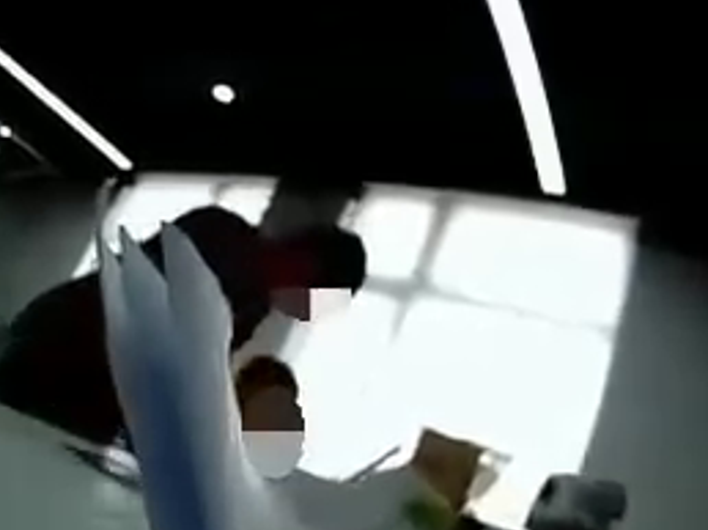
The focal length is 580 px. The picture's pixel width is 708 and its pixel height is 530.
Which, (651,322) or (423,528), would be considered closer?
(423,528)

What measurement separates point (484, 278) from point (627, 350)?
861 mm

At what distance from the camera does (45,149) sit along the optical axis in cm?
515.3

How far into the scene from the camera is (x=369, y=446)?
2707mm

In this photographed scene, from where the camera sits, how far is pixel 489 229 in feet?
10.612

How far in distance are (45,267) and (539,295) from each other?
4.178 meters

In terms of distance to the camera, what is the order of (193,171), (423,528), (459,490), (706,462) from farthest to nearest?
(193,171) > (706,462) > (459,490) > (423,528)

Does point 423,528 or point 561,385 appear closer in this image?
point 423,528

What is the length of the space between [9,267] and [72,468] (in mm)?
5204

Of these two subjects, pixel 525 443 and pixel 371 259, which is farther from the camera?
pixel 371 259

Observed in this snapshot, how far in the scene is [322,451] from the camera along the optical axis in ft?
9.121

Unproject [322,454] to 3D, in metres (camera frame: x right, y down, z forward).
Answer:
(-0.147, 0.935, 2.772)

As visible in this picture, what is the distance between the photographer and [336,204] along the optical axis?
3834 millimetres

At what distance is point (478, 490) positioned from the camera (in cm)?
172.3

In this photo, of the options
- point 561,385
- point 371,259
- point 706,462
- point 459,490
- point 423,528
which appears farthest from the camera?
point 371,259

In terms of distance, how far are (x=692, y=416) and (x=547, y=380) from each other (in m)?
0.721

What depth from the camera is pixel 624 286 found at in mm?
2698

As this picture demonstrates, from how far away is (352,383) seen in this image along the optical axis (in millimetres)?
2962

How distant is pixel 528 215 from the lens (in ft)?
10.501

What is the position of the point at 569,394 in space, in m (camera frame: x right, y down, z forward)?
(0.998, 0.550, 2.486)

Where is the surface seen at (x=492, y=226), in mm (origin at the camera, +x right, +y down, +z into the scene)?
(788, -233, 3247)

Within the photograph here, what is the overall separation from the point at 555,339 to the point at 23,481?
8.424 feet

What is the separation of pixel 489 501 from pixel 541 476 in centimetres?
25.3
